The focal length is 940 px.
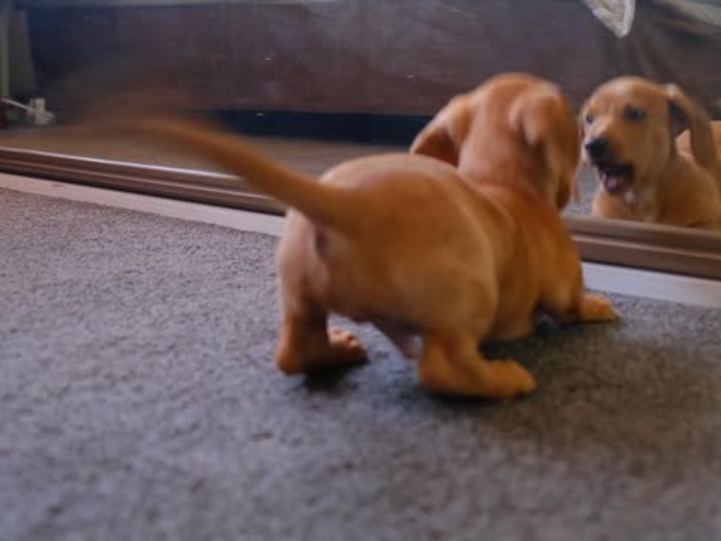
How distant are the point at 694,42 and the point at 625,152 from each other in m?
0.51

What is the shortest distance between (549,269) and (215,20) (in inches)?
74.2

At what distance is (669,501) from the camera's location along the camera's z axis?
1.73 feet

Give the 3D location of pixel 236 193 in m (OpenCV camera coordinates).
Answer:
(-0.18, -0.11, 1.36)

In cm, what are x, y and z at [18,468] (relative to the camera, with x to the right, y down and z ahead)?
(-20, 11, 53)

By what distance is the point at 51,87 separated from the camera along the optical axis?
2625 mm

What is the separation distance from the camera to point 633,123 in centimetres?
111

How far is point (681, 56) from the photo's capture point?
1.46m

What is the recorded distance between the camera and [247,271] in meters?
1.05

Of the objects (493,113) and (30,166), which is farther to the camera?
(30,166)

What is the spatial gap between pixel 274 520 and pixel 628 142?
2.51 ft

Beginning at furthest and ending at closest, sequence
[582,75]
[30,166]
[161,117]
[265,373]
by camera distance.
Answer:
1. [30,166]
2. [582,75]
3. [265,373]
4. [161,117]

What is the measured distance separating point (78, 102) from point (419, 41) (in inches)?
45.6

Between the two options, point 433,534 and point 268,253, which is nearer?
point 433,534

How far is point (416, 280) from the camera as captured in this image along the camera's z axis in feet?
2.03

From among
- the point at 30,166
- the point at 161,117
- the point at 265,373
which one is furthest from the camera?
the point at 30,166

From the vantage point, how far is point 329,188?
61 cm

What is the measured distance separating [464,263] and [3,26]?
8.50 feet

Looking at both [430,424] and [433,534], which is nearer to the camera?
[433,534]

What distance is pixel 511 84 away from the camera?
0.83m

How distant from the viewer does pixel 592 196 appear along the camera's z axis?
46.1 inches

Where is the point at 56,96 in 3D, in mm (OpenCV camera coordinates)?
(-718, -409, 2194)

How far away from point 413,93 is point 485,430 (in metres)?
1.62
